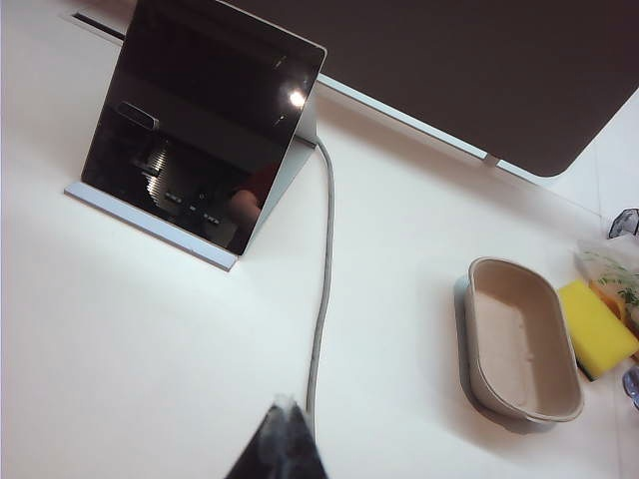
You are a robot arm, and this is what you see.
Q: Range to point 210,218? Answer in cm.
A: 48.8 cm
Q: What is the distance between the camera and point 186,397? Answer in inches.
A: 15.3 in
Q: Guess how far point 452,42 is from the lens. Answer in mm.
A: 639 mm
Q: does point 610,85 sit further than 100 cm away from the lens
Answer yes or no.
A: No
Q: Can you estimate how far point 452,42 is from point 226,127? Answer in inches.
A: 14.4 in
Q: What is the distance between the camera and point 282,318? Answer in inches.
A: 18.3 in
